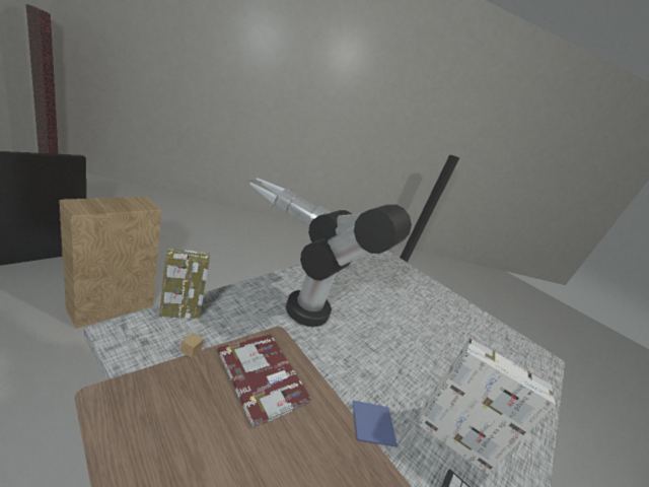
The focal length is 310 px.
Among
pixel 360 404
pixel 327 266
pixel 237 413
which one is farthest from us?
pixel 327 266

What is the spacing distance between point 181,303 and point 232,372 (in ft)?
0.69

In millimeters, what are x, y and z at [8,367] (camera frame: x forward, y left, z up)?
(1323, 1328, -522)

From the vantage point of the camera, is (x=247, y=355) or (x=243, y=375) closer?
(x=243, y=375)

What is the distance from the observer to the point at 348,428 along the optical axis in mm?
647

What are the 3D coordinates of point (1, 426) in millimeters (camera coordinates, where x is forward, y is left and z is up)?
(1144, 1175, -666)

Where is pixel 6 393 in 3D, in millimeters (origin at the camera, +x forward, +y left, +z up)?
(1240, 1253, -590)

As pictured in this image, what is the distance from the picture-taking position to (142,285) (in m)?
1.73

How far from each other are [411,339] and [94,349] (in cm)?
81.1

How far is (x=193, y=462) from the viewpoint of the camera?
20.11 inches

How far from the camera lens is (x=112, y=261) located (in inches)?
60.23

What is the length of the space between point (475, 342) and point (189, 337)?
1.986ft

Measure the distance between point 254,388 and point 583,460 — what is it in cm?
227.9

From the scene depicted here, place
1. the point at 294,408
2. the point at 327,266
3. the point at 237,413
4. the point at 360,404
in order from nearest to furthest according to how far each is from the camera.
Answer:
the point at 237,413 → the point at 294,408 → the point at 360,404 → the point at 327,266

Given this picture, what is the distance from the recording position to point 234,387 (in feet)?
2.12

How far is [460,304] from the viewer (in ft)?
4.18

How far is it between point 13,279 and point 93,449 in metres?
1.82

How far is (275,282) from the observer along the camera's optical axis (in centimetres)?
101.3

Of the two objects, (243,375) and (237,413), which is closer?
(237,413)

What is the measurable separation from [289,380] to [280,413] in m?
0.08

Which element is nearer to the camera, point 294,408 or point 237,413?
point 237,413

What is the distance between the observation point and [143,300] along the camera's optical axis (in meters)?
1.78

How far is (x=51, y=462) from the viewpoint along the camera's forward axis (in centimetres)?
110.1
